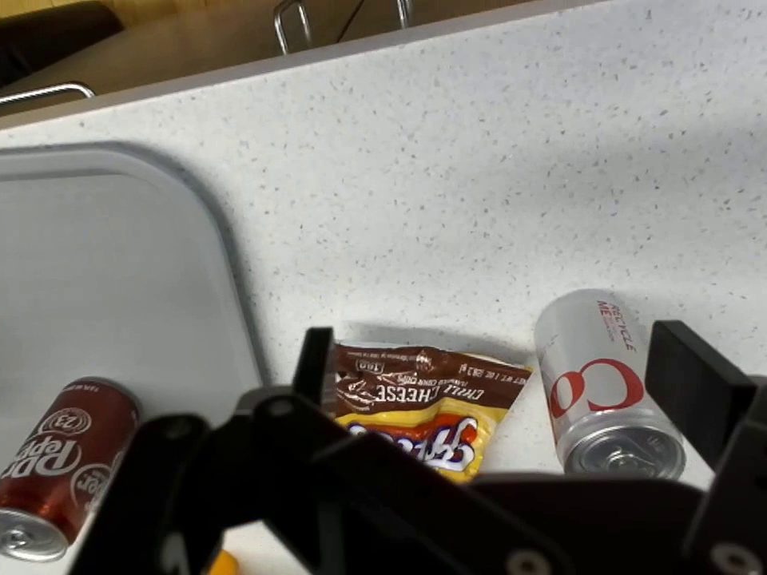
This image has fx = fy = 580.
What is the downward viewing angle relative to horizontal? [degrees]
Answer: around 55 degrees
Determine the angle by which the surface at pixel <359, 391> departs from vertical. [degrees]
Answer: around 76 degrees
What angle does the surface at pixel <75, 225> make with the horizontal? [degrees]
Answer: around 0 degrees
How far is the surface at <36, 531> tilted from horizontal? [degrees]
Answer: around 4 degrees
